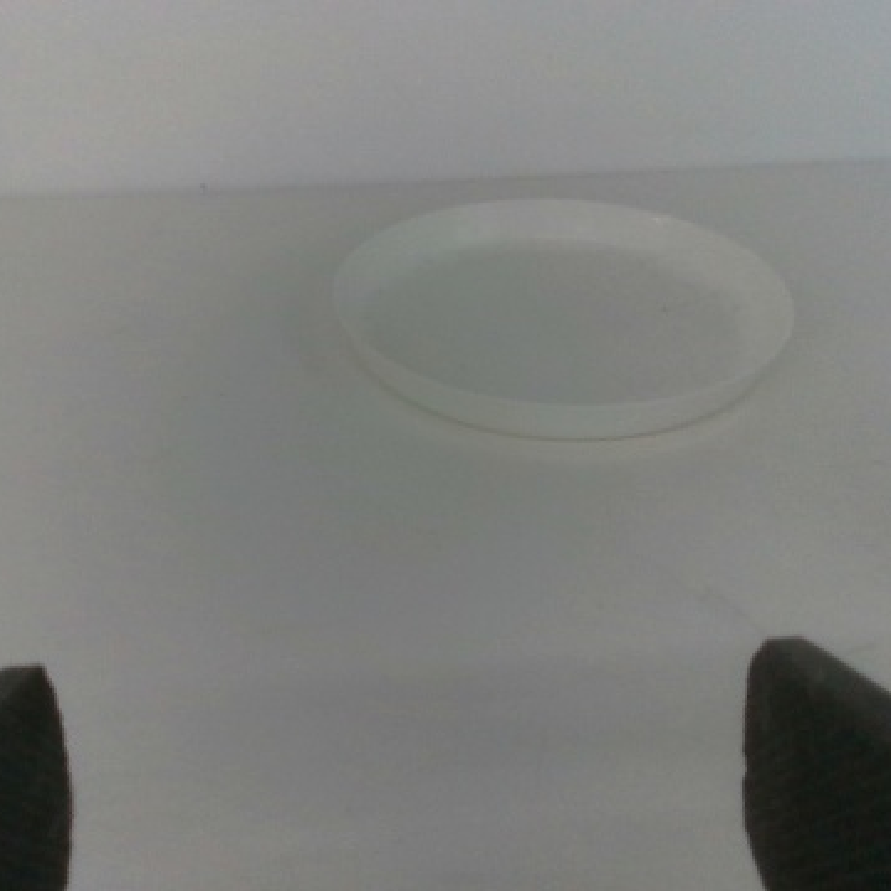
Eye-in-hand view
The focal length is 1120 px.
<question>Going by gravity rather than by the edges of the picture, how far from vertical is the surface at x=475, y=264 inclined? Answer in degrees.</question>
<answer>~86°.</answer>
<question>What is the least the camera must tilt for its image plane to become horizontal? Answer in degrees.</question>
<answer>~56°.</answer>
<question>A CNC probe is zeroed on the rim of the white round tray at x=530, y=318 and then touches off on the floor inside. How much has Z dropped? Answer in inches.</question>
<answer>~0.6 inches.</answer>
